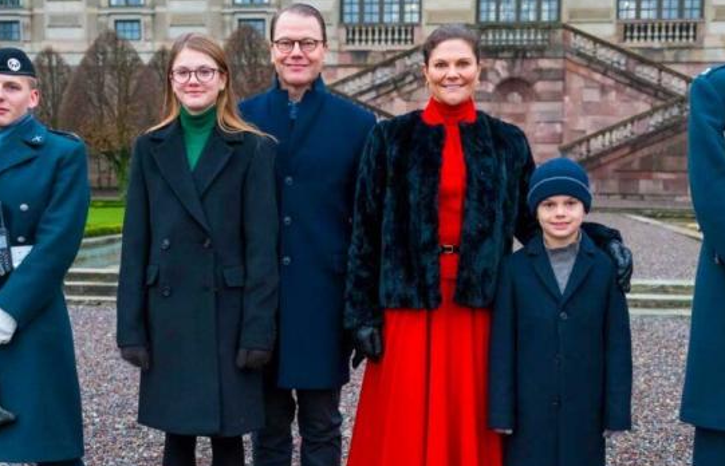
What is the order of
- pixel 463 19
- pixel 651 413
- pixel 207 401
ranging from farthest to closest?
pixel 463 19, pixel 651 413, pixel 207 401

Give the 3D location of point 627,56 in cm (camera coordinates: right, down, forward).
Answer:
(852, -566, 2817)

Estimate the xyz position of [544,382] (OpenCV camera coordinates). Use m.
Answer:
(0.78, 0.64, 3.75)

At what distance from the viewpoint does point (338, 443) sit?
4.11 meters

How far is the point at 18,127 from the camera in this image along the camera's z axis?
12.8 feet

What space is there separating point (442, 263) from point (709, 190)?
114 cm

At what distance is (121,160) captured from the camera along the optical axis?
27.4 meters

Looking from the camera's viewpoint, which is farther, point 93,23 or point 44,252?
point 93,23

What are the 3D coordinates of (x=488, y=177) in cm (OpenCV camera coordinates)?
(55, -24, 386)

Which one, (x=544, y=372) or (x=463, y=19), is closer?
(x=544, y=372)

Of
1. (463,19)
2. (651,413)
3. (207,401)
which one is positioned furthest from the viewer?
(463,19)

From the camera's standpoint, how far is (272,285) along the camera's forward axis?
12.4 ft

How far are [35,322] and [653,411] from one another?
503cm

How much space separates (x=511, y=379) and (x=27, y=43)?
1299 inches

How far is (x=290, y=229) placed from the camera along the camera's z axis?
397 cm

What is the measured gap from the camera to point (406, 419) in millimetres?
3862

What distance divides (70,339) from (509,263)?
1993 mm

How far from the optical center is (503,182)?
3874mm

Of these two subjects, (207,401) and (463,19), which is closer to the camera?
(207,401)

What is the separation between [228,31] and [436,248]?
29723mm

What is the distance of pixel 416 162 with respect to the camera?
153 inches

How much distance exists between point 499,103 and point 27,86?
25.6 meters

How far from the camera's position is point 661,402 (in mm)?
7254
